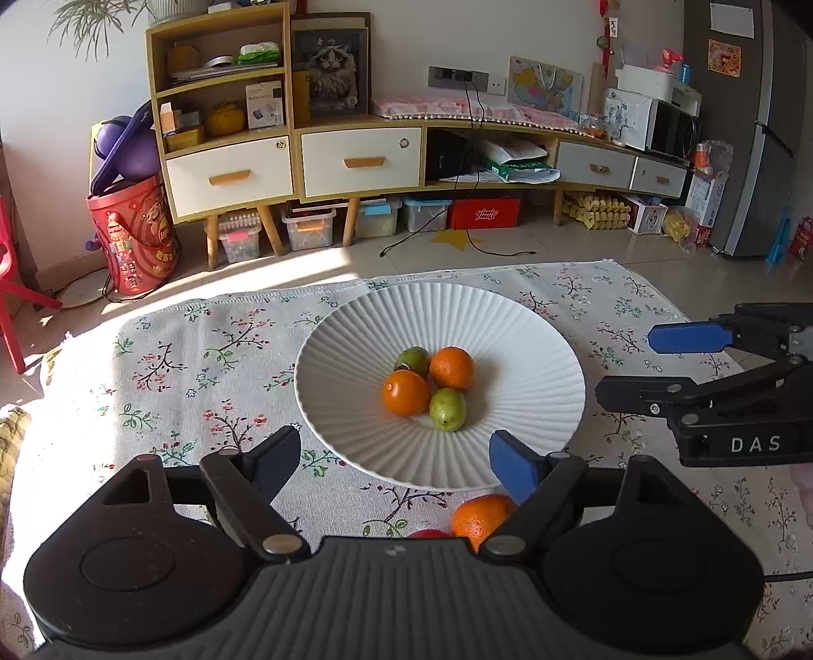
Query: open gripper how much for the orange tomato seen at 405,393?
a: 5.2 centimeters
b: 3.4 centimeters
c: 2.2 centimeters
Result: b
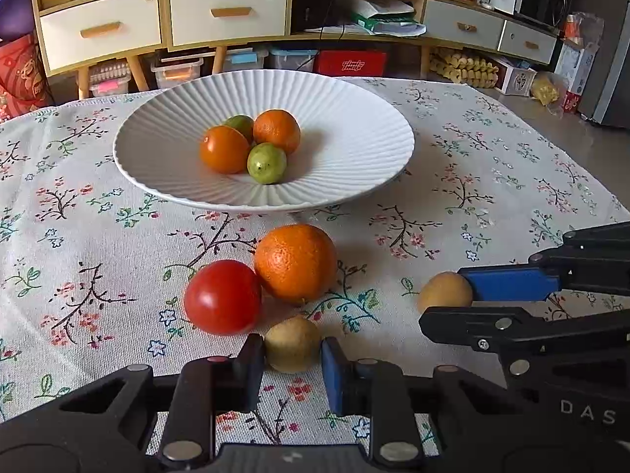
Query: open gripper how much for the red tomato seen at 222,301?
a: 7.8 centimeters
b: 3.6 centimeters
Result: b
